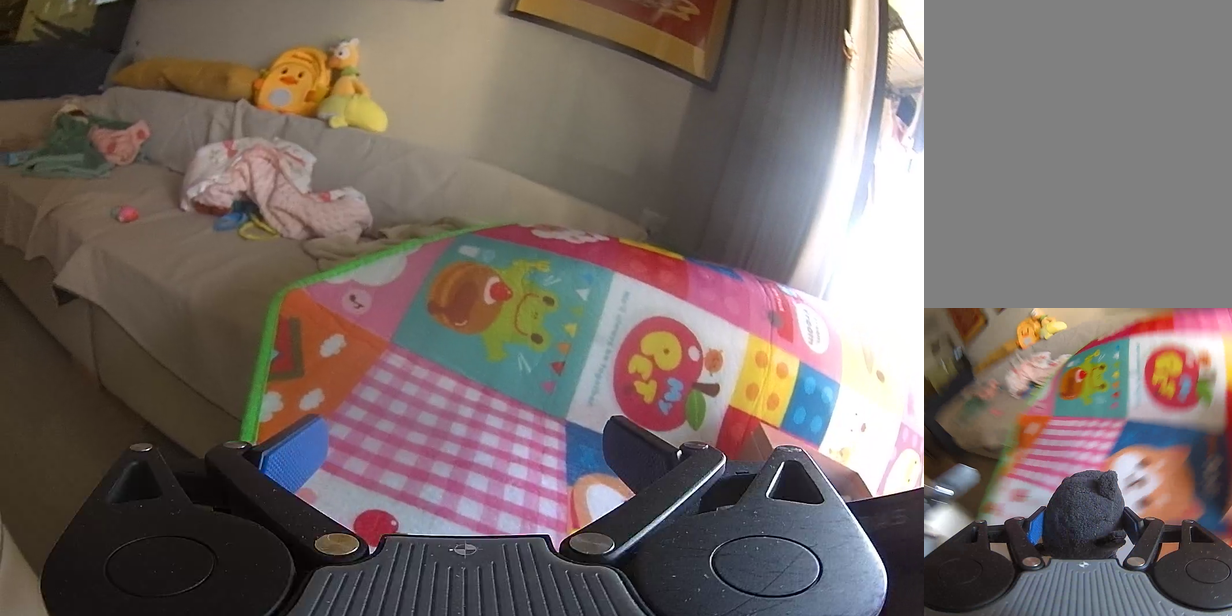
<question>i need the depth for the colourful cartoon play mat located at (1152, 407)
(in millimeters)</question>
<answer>312 mm.</answer>
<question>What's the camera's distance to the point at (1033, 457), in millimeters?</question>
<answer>383 mm.</answer>
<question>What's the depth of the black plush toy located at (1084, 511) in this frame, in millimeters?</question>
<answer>109 mm.</answer>
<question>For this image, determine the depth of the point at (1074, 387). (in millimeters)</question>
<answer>402 mm.</answer>
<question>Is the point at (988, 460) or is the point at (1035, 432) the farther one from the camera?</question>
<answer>The point at (988, 460).</answer>
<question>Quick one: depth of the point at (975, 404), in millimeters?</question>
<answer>1378 mm.</answer>
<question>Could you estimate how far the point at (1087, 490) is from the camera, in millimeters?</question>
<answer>117 mm.</answer>
